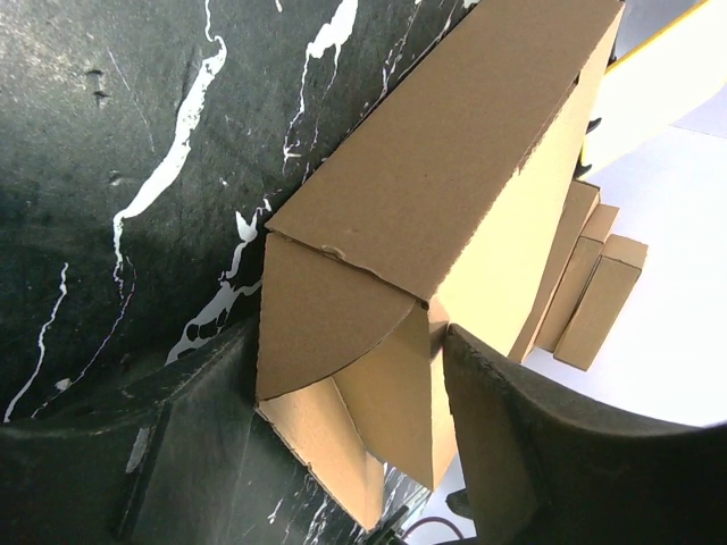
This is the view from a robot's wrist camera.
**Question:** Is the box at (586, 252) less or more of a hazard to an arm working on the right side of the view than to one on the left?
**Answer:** more

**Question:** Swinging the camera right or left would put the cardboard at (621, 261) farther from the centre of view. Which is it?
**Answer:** left

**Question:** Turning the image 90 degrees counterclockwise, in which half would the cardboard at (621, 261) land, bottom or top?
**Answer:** top

